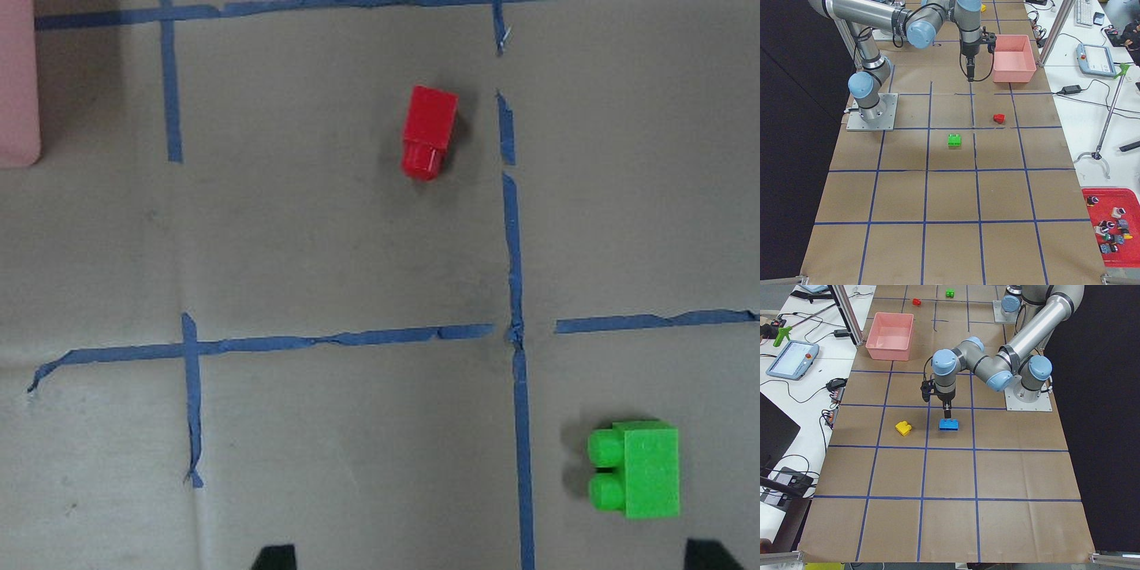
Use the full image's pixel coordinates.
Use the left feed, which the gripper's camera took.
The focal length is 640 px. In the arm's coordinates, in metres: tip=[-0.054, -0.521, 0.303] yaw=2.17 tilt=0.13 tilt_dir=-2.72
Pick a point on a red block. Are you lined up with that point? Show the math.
Red block: pixel (428, 133)
Going straight down, the gripper lands at: (448, 412)
Gap right in the picture ≈ -0.012 m
Gap up in the picture ≈ 0.192 m
Picture right, in the arm's axes = (cos(yaw), sin(yaw)) = (cos(2.17), sin(2.17)) = (-0.564, 0.826)
Picture up, in the arm's axes = (-sin(yaw), cos(yaw)) = (-0.826, -0.564)
Move = gap right · picture right + gap up · picture up = -0.012 · (-0.564, 0.826) + 0.192 · (-0.826, -0.564) = (-0.152, -0.118) m
Target = tip + move = (-0.054, -0.521) + (-0.152, -0.118) = (-0.206, -0.639) m
Length of the move = √((-0.152)² + (-0.118)²) = 0.192 m
Lined up (within 0.02 m)? 0.192 ≥ 0.02, so no
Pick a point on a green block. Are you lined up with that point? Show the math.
Green block: pixel (636, 469)
Going straight down, the gripper lands at: (448, 412)
Gap right in the picture ≈ 0.127 m
Gap up in the picture ≈ -0.039 m
Picture right, in the arm's axes = (cos(yaw), sin(yaw)) = (cos(2.17), sin(2.17)) = (-0.564, 0.826)
Picture up, in the arm's axes = (-sin(yaw), cos(yaw)) = (-0.826, -0.564)
Move = gap right · picture right + gap up · picture up = 0.127 · (-0.564, 0.826) + (-0.039) · (-0.826, -0.564) = (-0.039, 0.127) m
Target = tip + move = (-0.054, -0.521) + (-0.039, 0.127) = (-0.093, -0.394) m
Length of the move = √((-0.039)² + 0.127²) = 0.133 m
Lined up (within 0.02 m)? 0.133 ≥ 0.02, so no
